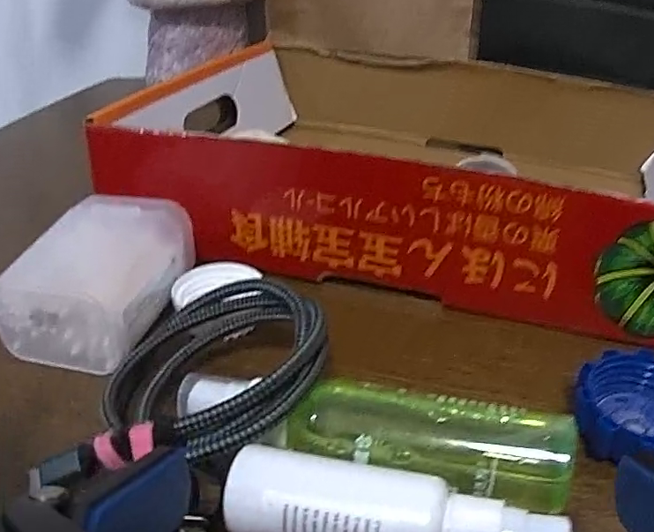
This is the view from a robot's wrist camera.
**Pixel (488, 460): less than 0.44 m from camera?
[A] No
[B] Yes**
B

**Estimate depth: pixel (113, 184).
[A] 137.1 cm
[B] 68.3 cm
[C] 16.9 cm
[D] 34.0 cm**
D

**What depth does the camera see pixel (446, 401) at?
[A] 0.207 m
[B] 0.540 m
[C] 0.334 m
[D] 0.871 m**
A

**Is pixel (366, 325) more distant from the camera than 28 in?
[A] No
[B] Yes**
A

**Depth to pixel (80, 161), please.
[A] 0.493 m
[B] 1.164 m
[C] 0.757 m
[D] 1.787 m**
A

